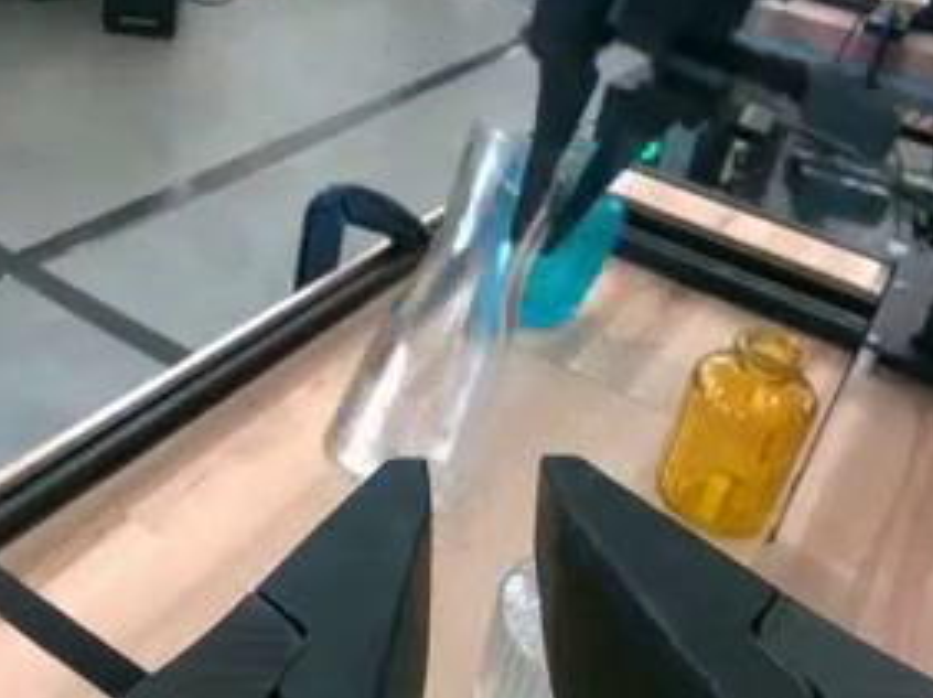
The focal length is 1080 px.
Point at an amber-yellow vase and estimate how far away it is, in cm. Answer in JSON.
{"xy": [746, 418], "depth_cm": 51.4}
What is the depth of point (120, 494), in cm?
56.3
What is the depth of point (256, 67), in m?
3.629
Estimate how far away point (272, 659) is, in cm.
6.5
